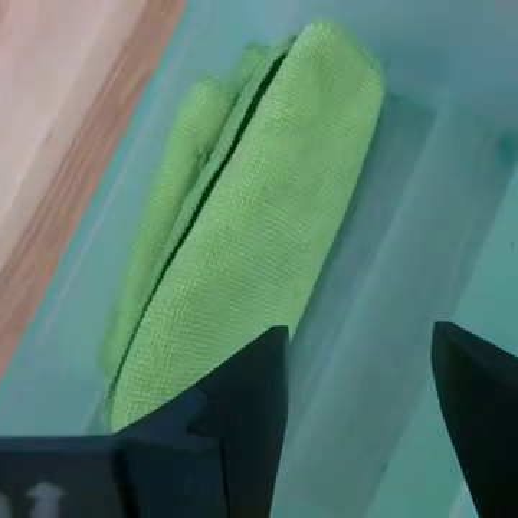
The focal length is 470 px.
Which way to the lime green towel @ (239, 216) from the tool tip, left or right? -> left
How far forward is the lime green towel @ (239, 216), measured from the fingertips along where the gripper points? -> 0.063 m
